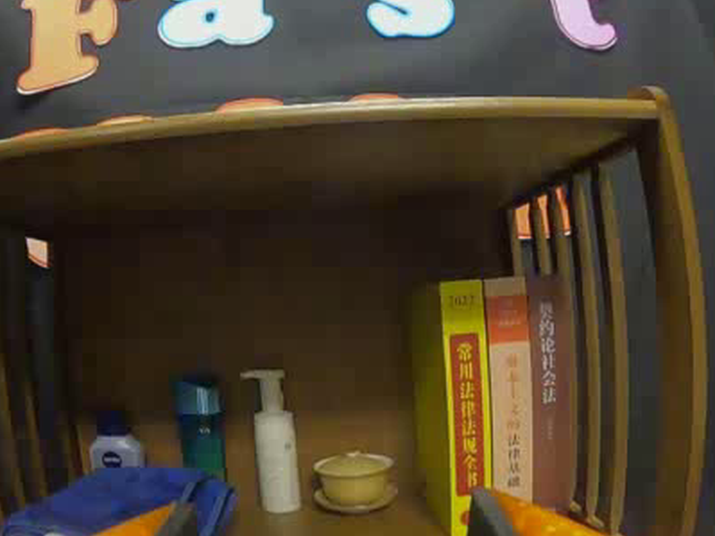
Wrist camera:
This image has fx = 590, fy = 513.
The spot at pixel (413, 232) is how far from the camera? Report lengths in centimetres. Leave out the unit. -> 73.5
The spot at pixel (230, 67) or the spot at pixel (678, 350), farther from camera? -> spot at pixel (230, 67)
As seen in the photo, which lies farther from the camera: the spot at pixel (79, 456) or the spot at pixel (171, 31)? -> spot at pixel (171, 31)
